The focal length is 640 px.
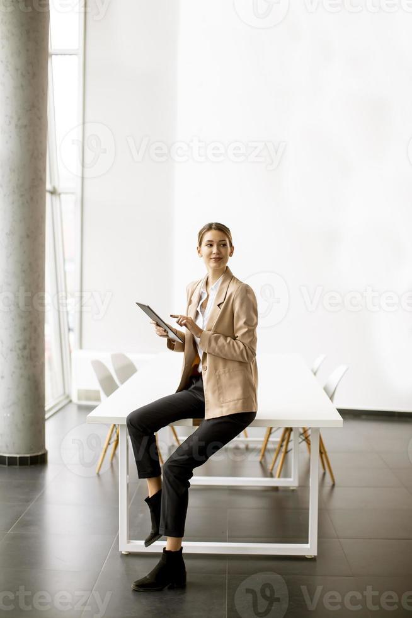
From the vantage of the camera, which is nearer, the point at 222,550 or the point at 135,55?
the point at 222,550

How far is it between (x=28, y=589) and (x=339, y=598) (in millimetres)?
1409

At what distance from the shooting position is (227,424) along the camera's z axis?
10.2ft

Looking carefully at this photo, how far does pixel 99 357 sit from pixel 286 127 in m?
3.10

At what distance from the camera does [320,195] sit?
21.7ft

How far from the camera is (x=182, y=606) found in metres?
2.80

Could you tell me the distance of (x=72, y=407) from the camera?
268 inches

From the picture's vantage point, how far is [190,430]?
5.75 metres

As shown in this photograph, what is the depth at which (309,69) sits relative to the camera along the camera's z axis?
6566mm

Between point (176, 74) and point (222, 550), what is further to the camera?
point (176, 74)

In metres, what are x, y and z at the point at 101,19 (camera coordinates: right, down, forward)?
(-1.09, -3.03, 6.77)

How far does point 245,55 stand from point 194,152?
1111 millimetres

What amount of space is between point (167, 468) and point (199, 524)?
888mm

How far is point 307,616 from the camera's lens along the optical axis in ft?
8.96

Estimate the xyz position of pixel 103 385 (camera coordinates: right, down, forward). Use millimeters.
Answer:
(-715, 531, 4473)

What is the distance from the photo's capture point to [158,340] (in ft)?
22.8

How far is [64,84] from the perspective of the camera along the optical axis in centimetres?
704

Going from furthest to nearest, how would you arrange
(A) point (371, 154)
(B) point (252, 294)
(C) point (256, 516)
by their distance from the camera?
(A) point (371, 154) > (C) point (256, 516) > (B) point (252, 294)

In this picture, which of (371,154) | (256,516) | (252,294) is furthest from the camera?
(371,154)

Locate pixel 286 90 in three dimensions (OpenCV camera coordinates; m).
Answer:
(0.83, -2.23, 6.60)

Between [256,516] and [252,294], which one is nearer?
[252,294]

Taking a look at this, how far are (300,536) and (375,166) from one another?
4.15m

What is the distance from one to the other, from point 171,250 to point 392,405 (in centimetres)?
281
